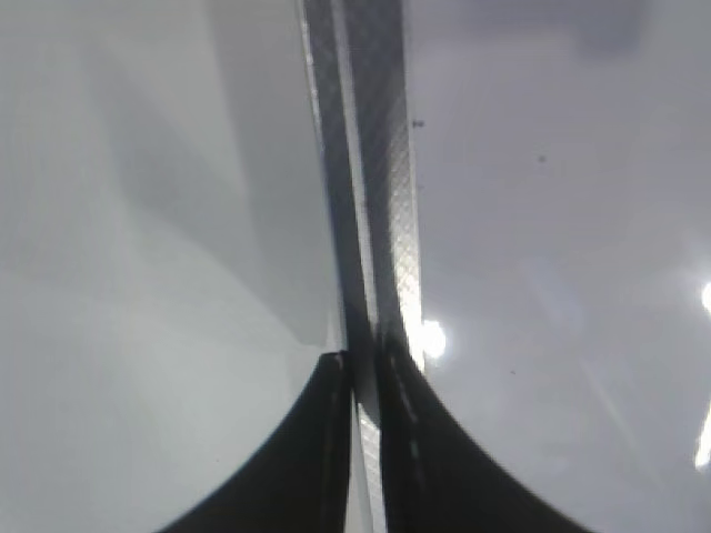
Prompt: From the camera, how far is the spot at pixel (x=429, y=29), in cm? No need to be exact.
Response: 13 cm, roughly.

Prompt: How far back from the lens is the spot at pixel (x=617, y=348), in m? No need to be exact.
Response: Approximately 0.18 m.

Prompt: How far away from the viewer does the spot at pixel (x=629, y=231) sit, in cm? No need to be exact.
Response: The spot at pixel (x=629, y=231) sits about 16 cm away.

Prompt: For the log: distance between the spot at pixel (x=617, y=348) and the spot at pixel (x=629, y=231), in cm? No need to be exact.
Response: approx 4 cm

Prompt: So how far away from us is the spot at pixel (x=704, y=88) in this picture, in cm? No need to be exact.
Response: Roughly 14 cm.

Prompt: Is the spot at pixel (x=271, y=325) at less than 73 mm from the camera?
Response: no

